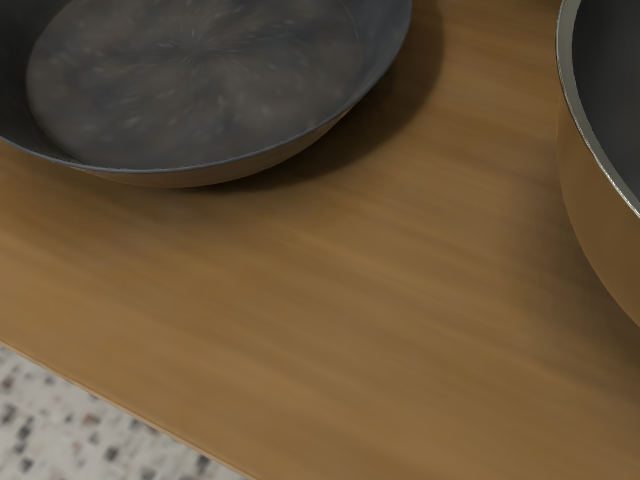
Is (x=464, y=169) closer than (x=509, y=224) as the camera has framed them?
No

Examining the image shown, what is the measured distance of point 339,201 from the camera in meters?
0.341

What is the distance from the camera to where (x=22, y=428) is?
0.576 m

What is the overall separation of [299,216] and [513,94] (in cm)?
16.3

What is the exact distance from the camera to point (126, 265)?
0.321 metres

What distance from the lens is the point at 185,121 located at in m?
0.370

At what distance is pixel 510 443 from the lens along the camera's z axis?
26.8 cm

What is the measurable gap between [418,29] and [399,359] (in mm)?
243

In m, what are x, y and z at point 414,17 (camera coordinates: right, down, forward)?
(0.067, -0.157, 0.426)

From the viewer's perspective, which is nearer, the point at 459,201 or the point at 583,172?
the point at 583,172

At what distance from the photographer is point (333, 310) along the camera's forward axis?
1.000 ft

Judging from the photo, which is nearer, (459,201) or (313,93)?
(459,201)

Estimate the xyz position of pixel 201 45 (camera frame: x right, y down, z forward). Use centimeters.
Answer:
(-8.0, -13.1, 40.7)

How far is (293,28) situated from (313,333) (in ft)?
0.737

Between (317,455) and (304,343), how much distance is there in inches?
2.10

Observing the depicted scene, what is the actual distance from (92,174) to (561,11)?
0.796ft

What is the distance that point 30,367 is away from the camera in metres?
0.609

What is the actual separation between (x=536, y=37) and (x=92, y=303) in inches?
13.02

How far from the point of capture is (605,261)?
0.747 feet

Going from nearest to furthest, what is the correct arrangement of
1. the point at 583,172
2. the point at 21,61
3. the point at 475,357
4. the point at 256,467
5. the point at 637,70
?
1. the point at 583,172
2. the point at 256,467
3. the point at 475,357
4. the point at 637,70
5. the point at 21,61

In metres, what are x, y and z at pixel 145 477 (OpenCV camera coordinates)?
(-0.159, 0.216, 0.550)

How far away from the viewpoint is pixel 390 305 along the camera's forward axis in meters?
0.306

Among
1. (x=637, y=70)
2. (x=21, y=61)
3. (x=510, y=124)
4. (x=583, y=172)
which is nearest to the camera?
(x=583, y=172)
